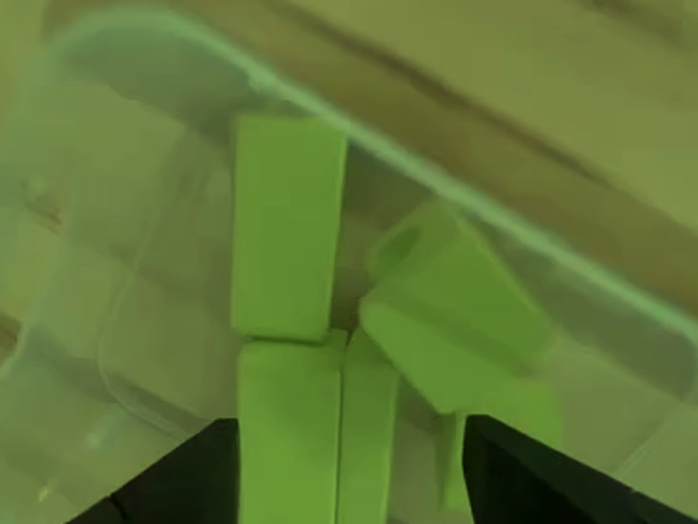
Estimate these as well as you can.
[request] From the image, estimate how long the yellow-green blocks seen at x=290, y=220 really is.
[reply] 2.4 inches, roughly.
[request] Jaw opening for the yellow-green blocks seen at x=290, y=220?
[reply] 1.2 inches
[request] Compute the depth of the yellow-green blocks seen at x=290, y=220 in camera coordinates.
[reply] Estimated at 6.7 inches.
